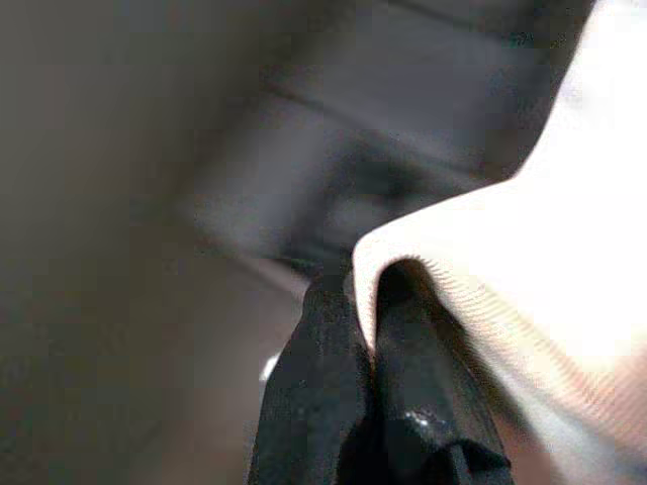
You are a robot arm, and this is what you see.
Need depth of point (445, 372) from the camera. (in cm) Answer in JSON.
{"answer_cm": 6.0}

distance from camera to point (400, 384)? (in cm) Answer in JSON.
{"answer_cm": 5.7}

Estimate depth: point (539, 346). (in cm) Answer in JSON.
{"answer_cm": 6.7}

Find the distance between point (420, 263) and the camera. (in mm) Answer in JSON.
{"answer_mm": 71}

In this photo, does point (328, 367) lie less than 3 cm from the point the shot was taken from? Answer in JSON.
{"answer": false}

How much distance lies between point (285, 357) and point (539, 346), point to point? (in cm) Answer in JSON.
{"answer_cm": 4.2}

